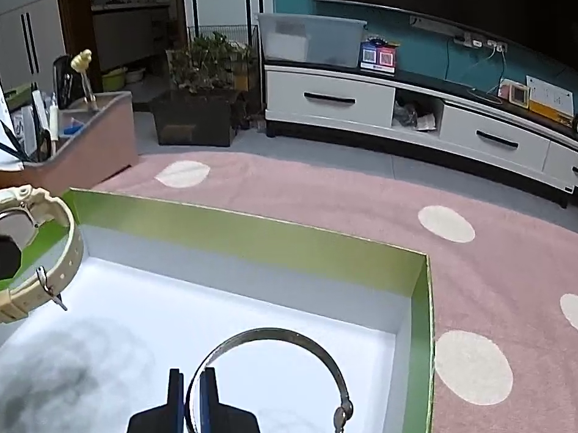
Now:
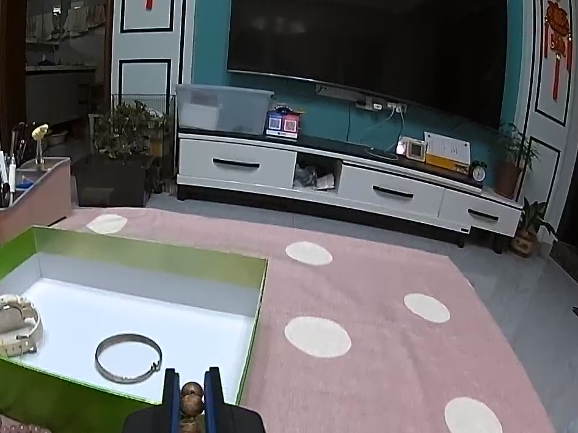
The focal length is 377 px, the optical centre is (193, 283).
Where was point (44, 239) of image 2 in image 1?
[90, 208]
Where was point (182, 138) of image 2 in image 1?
[269, 70]
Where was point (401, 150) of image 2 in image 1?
[504, 94]
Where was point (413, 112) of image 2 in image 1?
[515, 53]
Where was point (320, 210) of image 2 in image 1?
[421, 153]
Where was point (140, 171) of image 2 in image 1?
[225, 107]
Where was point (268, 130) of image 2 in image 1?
[363, 63]
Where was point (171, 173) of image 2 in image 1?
[259, 108]
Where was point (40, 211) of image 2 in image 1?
[92, 162]
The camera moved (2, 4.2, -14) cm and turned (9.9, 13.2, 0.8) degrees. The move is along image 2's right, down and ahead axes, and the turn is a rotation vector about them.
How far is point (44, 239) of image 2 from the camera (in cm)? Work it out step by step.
Same point in image 1: (90, 208)
Lens distortion: too large to triangulate
Depth ≈ 41.6 cm
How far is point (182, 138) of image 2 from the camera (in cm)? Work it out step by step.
Same point in image 1: (269, 70)
Lens distortion: too large to triangulate
Depth ≈ 180.6 cm
